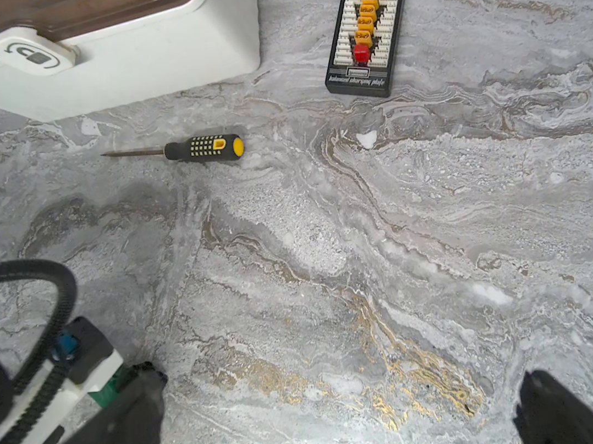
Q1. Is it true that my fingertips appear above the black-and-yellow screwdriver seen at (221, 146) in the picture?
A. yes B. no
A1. B

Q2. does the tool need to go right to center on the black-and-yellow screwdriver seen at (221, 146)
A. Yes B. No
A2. B

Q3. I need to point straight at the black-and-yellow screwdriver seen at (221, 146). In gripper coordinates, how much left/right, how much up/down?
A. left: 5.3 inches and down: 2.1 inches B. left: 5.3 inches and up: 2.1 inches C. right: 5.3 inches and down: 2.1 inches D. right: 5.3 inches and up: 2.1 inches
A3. A

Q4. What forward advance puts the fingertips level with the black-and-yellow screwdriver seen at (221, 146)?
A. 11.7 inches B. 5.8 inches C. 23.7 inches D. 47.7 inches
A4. A

